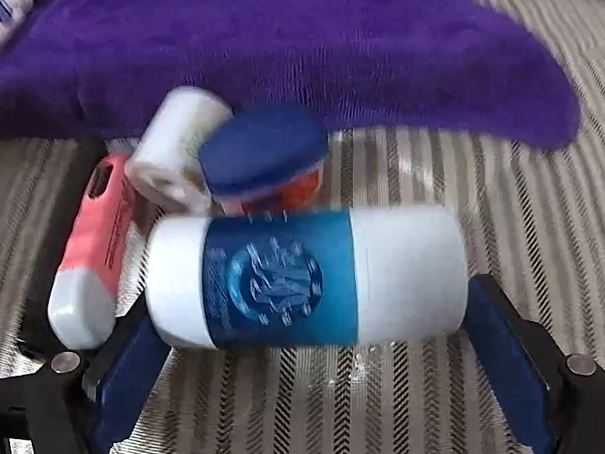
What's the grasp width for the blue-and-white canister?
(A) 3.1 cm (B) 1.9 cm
A
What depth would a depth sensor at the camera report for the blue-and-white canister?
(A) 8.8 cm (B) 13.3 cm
A
